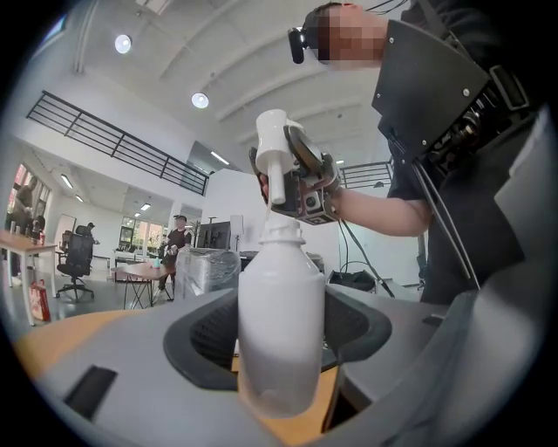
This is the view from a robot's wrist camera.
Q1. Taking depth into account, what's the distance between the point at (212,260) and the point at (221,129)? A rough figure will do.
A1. About 718 cm.

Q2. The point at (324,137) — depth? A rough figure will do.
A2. It's about 610 cm away.

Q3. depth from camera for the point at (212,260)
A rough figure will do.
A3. Close to 141 cm.

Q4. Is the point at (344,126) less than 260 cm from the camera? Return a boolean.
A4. False

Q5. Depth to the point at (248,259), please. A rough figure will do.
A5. It's 217 cm away.

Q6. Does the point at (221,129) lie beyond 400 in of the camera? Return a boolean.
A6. False

